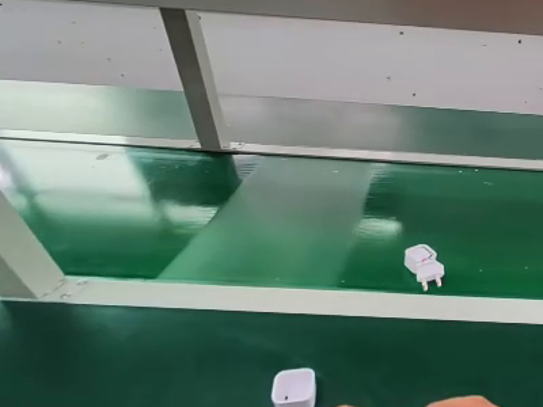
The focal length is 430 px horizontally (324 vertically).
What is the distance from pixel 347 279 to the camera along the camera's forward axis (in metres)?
0.551

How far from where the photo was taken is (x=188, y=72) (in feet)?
2.633

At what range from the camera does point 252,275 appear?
59.2cm

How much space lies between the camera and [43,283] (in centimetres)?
61.9

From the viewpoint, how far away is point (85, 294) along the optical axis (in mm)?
609

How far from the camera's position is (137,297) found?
1.885 feet

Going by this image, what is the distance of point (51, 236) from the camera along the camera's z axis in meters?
0.763

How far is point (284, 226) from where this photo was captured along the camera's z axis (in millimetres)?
669
